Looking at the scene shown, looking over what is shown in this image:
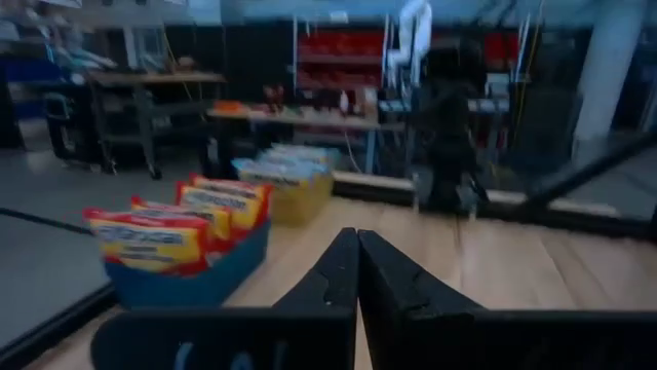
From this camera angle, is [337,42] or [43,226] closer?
[43,226]

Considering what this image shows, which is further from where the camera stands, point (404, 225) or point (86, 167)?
point (86, 167)

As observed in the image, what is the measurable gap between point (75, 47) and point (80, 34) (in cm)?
17.5

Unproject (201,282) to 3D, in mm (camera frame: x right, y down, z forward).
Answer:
(-137, 98, 350)

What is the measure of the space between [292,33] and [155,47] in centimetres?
182.0

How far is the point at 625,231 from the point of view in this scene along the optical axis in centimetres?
60.1

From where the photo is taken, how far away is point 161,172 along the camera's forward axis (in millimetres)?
3732

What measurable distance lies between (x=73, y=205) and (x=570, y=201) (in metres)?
3.385

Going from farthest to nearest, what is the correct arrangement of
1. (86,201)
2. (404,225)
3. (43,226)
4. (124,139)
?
(124,139) > (86,201) > (43,226) > (404,225)

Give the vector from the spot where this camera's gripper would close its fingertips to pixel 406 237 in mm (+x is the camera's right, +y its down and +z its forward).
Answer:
(117, 64, 453)

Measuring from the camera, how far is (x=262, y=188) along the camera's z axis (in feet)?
1.492

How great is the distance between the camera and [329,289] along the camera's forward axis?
0.215 ft

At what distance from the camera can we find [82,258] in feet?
6.687

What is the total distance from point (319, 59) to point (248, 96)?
1.058 metres

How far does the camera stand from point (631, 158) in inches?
22.41

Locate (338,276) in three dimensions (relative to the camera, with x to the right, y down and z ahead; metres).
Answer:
(0.002, 0.019, 0.071)

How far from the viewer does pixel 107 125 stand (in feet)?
12.141

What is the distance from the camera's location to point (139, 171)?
3.713 meters

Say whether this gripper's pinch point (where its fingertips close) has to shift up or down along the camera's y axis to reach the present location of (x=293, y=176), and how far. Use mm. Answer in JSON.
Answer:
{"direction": "up", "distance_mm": 40}

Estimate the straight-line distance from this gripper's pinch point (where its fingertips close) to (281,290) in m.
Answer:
0.333

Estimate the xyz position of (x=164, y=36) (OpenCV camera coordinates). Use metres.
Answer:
(-2.188, -2.003, 4.337)

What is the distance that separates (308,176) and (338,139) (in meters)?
3.184

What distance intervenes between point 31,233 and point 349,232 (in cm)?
306.4

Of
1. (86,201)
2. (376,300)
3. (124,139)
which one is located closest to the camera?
(376,300)

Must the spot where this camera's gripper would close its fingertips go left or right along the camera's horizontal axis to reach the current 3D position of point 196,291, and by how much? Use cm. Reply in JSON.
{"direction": "left", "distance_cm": 15.0}

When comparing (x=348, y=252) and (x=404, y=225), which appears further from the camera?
(x=404, y=225)

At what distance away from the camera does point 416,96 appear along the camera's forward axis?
1.433 feet
